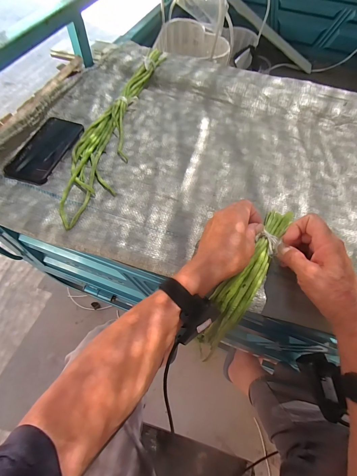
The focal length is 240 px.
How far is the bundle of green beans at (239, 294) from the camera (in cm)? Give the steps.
Edge pixels: (293, 214), (199, 347)
Real size ≈ 25.1 cm
Apparent size = √((293 - 199)² + (347 - 214)²) = 163 px
Depth = focal length · real size / apparent size = 240 · 25.1 / 163 = 37.0 cm
